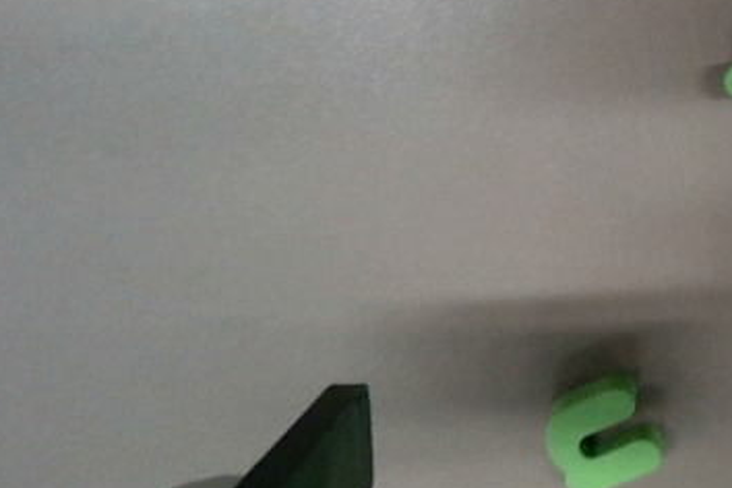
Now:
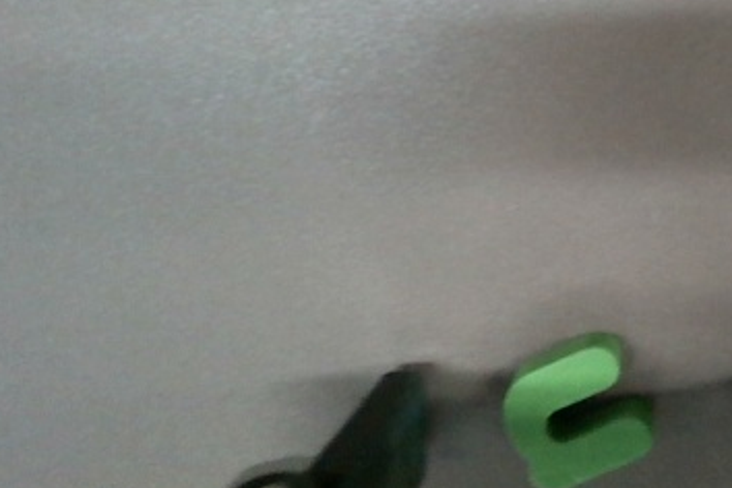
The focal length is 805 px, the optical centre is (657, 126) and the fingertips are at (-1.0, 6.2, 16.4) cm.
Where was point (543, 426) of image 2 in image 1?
[576, 447]
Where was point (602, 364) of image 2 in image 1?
[622, 401]
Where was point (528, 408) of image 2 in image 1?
[563, 433]
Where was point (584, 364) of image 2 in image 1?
[606, 401]
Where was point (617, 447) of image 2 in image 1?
[635, 462]
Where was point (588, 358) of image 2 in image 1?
[610, 397]
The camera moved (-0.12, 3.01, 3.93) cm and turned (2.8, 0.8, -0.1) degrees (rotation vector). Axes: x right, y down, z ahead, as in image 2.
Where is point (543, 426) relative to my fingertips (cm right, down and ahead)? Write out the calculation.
Match in image 1: (576, 447)
Lens distortion: small
Without the rotation = (576, 447) rotated by (-2.8, -0.8, 0.1) degrees = (562, 494)
Parallax in y = 494 - 426 = 68 px
Pixels from centre = 494 - 126 = 368 px
Depth = (focal length * move down - pixels from centre * move ahead) / parallax = (805 * 3.01 - 368 * 3.93) / 68 = (2423.05 - 1446.24) / 68 = 976.81 / 68 = 14.4 cm
Right of the camera = (x - centre x) * depth / focal length = (543 - 657) * 14.4 / 805 = -2.0 cm
Down from the camera = (y - centre y) * depth / focal length = (426 - 126) * 14.4 / 805 = 5.4 cm
Offset = (right, down, depth) - fingertips = (-2.0, 5.4, 14.4) - (-1.0, 6.2, 16.4) = (-1.0, -0.8, -2.0) cm
Between the fingers? maybe
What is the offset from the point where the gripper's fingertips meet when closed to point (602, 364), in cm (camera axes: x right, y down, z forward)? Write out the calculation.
Match in image 1: (622, 401)
Lens distortion: small
Without the rotation = (622, 401) rotated by (-2.8, -0.8, 0.1) degrees = (609, 446)
Parallax in y = 446 - 364 = 82 px
Pixels from centre = 446 - 126 = 320 px
Depth = (focal length * move down - pixels from centre * move ahead) / parallax = (805 * 3.01 - 320 * 3.93) / 82 = (2423.05 - 1257.6) / 82 = 1165.45 / 82 = 14.2 cm
Right of the camera = (x - centre x) * depth / focal length = (602 - 657) * 14.2 / 805 = -1.0 cm
Down from the camera = (y - centre y) * depth / focal length = (364 - 126) * 14.2 / 805 = 4.2 cm
Offset = (right, down, depth) - fingertips = (-1.0, 4.2, 14.2) - (-1.0, 6.2, 16.4) = (0.0, -2.0, -2.2) cm
Between the fingers? no
